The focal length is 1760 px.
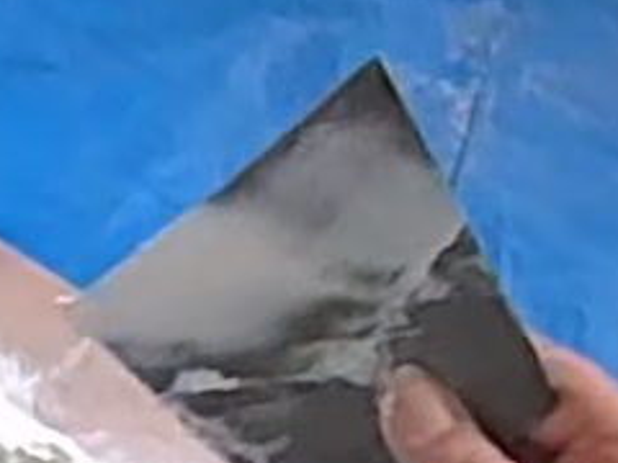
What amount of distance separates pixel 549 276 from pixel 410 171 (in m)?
0.692

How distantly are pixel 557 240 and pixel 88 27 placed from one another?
1.121 ft

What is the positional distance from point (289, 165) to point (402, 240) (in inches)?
1.39

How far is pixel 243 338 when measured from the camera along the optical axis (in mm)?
473

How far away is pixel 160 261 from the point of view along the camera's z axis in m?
0.477

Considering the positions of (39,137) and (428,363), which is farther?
(39,137)

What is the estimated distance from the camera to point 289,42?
1.237 meters

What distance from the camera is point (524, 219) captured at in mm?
1168

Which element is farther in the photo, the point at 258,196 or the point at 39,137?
the point at 39,137

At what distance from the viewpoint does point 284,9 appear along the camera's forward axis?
125.1 centimetres

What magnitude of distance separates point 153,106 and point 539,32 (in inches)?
11.97

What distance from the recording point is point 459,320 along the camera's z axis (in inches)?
18.21

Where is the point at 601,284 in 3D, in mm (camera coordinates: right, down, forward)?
(180, 32, 1135)

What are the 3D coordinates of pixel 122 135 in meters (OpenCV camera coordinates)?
(-0.122, -0.063, 1.158)

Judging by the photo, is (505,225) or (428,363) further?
(505,225)

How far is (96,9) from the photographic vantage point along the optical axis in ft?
3.978

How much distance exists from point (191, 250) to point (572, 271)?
0.695 m

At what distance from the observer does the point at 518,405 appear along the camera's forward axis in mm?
461

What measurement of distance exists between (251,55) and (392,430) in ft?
2.583

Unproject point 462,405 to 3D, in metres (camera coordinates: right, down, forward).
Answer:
(0.038, 0.044, 0.460)

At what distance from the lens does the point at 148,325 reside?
18.79 inches
